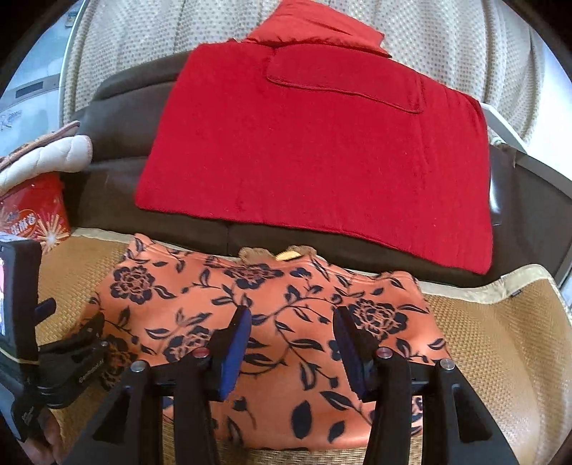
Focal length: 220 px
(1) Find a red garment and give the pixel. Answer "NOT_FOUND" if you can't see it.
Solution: [322, 143]
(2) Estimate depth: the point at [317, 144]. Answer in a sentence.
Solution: The camera is 38.9 centimetres from the point at [317, 144].
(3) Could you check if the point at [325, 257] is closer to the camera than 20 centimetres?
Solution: No.
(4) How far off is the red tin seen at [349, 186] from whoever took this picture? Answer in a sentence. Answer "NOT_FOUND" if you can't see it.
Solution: NOT_FOUND
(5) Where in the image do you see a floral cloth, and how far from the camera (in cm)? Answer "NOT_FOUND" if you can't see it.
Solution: [286, 315], 23.9 centimetres
